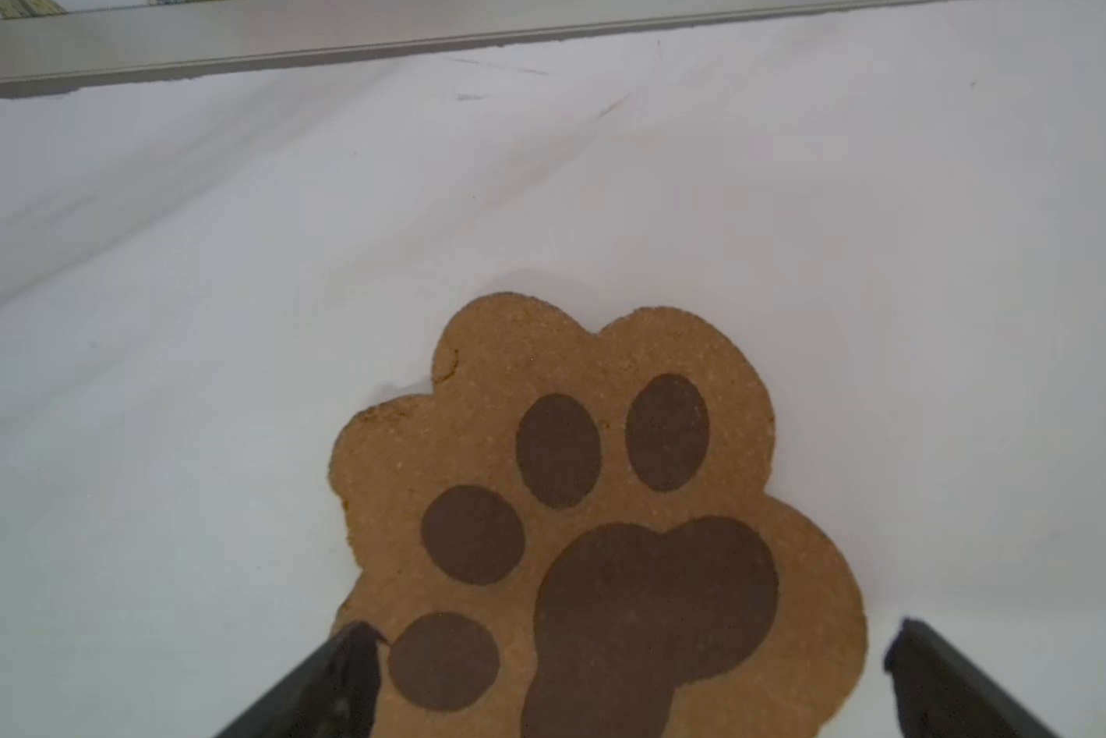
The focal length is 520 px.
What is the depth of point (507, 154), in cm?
14.1
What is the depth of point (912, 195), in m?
0.13
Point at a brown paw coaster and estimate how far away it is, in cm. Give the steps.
Location: (620, 621)
Endpoints: (361, 570), (849, 570)
Apparent size = 849 - 361 = 488 px
Actual size ≈ 11.2 cm
Depth = focal length * actual size / apparent size = 520 * 11.2 / 488 = 11.9 cm
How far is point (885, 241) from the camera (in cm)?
13.2
